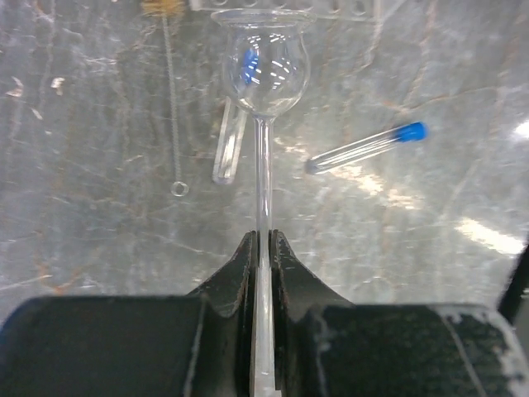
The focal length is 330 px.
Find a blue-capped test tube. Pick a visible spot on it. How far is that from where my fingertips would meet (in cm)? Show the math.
Where the fingertips would meet: pixel (265, 240), depth ~ 14.9 cm
Blue-capped test tube: pixel (366, 148), depth ~ 23.0 cm
Ahead = object depth - fingertip depth = 23.0 - 14.9 = 8.1 cm
Right of the fingertips ~ 7.1 cm
Down from the fingertips ~ -5.5 cm
Distance = sqrt(ahead**2 + right**2 + down**2) = sqrt(8.1**2 + 7.1**2 + (-5.5)**2) = 12.1 cm
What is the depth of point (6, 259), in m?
0.203
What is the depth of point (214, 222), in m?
0.219
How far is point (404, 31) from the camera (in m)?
0.229
